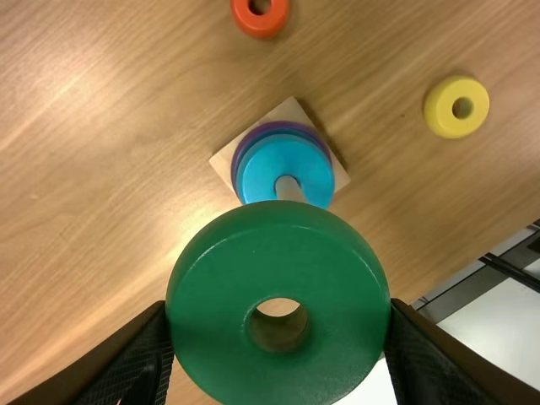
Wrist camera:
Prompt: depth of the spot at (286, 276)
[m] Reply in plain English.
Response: The camera sees the spot at (286, 276) at a depth of 0.076 meters.

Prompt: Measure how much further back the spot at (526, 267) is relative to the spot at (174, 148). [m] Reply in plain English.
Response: Seen from the camera, the spot at (526, 267) lies further off than the spot at (174, 148) by about 0.049 meters.

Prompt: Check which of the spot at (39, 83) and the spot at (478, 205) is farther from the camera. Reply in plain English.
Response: Between the spot at (39, 83) and the spot at (478, 205), the more distant from the lens is the spot at (478, 205).

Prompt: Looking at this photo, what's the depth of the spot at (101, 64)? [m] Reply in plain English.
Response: The camera is separated from the spot at (101, 64) by 0.260 meters.

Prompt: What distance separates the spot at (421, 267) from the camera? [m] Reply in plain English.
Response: The depth at the spot at (421, 267) is 0.314 meters.

